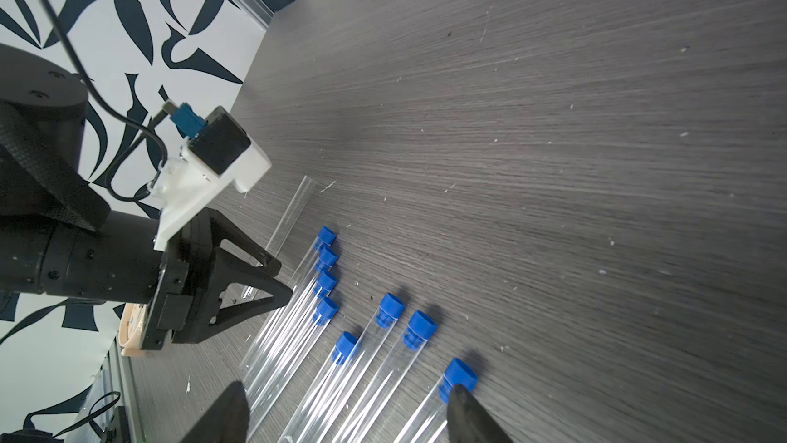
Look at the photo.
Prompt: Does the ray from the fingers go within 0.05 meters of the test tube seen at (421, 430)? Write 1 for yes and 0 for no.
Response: 0

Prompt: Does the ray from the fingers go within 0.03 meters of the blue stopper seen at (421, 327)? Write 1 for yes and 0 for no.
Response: 0

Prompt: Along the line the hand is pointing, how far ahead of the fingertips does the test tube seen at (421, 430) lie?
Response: 4.9 centimeters

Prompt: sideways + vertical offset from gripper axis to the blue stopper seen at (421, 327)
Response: right 4.0 centimeters and down 5.2 centimeters

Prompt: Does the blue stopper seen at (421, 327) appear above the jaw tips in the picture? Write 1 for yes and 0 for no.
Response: 1

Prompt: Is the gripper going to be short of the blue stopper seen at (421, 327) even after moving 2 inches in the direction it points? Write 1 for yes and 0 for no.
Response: 1

